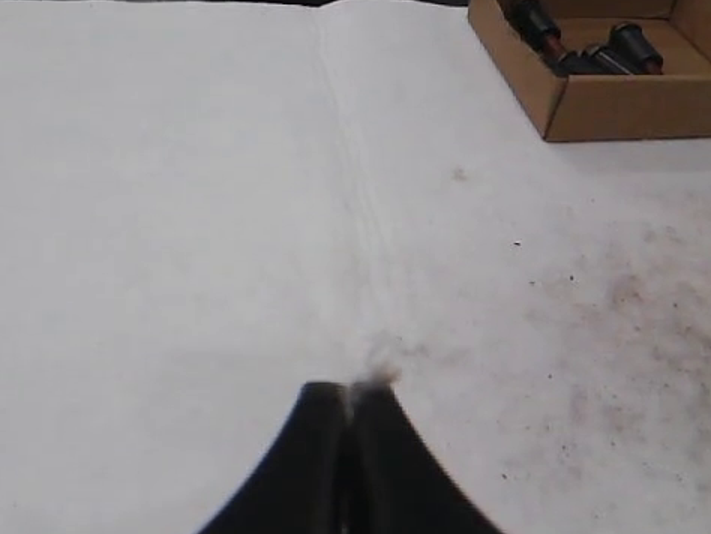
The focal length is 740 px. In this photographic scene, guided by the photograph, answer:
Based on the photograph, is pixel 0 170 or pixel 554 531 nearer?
pixel 554 531

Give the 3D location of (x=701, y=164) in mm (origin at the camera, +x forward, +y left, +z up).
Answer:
(407, -186, 56)

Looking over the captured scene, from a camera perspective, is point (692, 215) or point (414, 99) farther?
point (414, 99)

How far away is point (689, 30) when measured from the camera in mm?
512

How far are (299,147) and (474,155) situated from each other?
0.093 metres

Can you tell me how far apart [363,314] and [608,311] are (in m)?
0.105

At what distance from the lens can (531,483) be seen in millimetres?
257

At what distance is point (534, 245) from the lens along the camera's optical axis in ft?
1.132

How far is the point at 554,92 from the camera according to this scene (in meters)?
0.388

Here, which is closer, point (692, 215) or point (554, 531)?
point (554, 531)

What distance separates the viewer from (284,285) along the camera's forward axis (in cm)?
30.9

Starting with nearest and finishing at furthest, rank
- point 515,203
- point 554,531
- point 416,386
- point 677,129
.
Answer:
point 554,531, point 416,386, point 515,203, point 677,129

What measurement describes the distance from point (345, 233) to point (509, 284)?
7.6 cm

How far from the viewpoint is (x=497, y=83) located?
1.469 ft

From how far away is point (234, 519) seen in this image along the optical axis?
0.258 ft

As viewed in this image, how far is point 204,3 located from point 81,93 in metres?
0.131

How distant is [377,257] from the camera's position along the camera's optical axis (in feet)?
1.072

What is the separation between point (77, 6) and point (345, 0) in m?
0.177

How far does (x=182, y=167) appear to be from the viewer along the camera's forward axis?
358 mm

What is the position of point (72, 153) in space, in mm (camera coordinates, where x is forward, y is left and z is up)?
(356, 138, 55)

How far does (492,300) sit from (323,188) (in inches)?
3.92

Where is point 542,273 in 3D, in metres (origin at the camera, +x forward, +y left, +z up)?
(0.331, -0.082, -0.003)

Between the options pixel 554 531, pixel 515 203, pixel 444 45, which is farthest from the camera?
pixel 444 45
